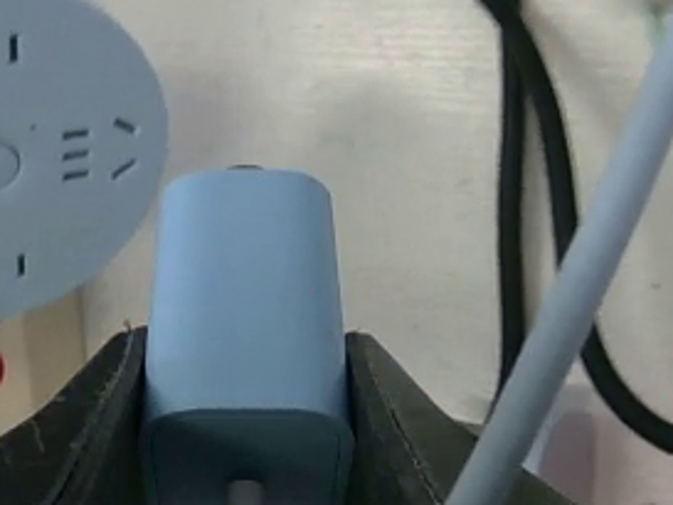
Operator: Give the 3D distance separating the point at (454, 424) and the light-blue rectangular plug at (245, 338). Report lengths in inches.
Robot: approx. 1.2 in
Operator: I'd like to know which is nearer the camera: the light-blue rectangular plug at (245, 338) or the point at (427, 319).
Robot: the light-blue rectangular plug at (245, 338)
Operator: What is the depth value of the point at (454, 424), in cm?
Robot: approx. 10.8 cm
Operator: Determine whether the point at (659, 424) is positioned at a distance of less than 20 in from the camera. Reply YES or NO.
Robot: YES
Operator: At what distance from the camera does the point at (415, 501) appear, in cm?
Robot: approx. 8.8 cm
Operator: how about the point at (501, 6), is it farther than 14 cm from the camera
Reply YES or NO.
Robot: YES
